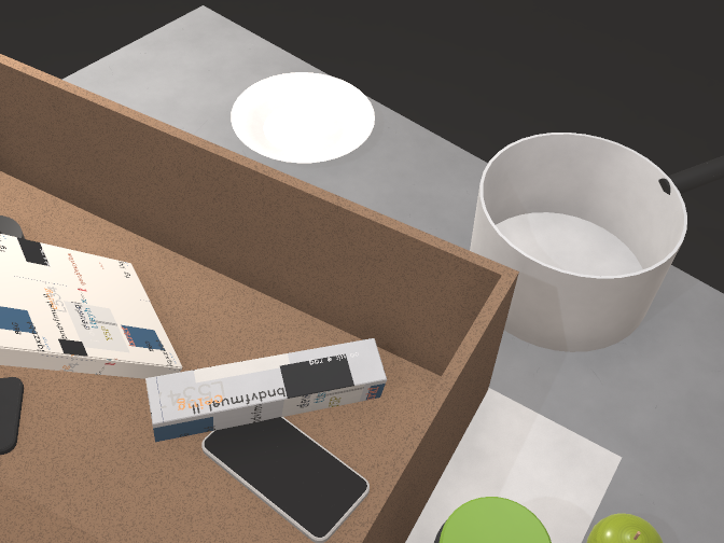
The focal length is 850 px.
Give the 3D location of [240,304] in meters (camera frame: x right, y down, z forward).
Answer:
(-0.120, 0.033, 0.854)

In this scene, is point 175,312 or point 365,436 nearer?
point 365,436

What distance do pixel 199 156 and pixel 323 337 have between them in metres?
0.208

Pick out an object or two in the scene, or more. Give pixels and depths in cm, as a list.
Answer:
- phone (290,474): 72.4 cm
- pot (592,230): 93.8 cm
- plate (303,117): 104.7 cm
- box (264,389): 73.2 cm

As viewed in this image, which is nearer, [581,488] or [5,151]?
[581,488]

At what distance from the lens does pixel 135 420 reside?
30.06 inches

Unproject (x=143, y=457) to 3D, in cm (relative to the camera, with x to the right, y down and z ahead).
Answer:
(-18.7, 15.9, 74.0)

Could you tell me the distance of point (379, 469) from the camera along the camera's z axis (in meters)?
0.739

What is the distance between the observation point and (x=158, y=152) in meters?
0.791

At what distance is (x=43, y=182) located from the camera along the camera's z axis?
936 millimetres

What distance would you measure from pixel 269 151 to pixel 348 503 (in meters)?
0.445

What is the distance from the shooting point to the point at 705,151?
6.504ft

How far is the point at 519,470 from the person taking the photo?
745mm

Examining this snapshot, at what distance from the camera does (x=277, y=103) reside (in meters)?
1.059

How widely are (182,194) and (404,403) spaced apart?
0.943ft

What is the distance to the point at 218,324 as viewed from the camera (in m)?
0.836

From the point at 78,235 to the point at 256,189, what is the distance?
0.848 feet
